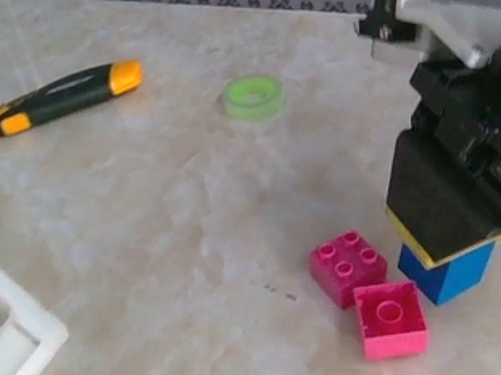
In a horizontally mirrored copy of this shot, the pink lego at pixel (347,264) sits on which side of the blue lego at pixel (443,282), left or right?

right

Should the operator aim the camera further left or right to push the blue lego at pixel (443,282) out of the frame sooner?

left

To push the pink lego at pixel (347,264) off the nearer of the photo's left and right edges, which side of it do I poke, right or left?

left

